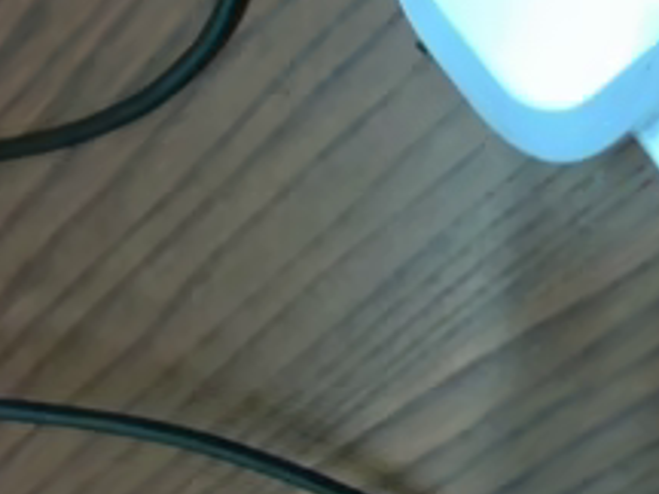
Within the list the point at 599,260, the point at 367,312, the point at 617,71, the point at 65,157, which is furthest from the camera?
the point at 65,157

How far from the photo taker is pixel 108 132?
25.1cm

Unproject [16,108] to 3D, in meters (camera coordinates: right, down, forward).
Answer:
(-0.070, -0.031, 0.259)

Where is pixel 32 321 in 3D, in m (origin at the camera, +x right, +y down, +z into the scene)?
(-0.070, 0.019, 0.265)

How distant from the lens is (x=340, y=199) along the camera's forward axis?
23.2cm

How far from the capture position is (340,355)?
0.777ft

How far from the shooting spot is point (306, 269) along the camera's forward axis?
0.237 m

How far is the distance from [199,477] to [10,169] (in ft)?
0.281

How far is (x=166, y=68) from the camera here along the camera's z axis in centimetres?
24.3

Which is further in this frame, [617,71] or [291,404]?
[291,404]

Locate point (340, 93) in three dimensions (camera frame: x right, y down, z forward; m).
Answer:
(0.004, -0.034, 0.229)

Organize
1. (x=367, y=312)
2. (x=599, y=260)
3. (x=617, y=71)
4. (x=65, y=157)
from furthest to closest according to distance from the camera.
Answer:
(x=65, y=157) > (x=367, y=312) > (x=599, y=260) > (x=617, y=71)

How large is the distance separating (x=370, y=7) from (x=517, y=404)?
9.3 centimetres

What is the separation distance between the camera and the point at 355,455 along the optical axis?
0.783 feet

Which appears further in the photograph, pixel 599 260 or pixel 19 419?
pixel 19 419

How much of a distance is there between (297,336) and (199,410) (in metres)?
0.032

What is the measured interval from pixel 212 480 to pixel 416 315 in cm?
6.8

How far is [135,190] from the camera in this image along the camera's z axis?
9.86 inches

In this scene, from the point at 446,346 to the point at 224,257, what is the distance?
5.6cm

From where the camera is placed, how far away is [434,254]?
0.226 m

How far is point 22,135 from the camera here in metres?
0.259

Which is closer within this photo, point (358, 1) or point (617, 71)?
point (617, 71)

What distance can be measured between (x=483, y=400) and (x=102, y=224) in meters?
0.100
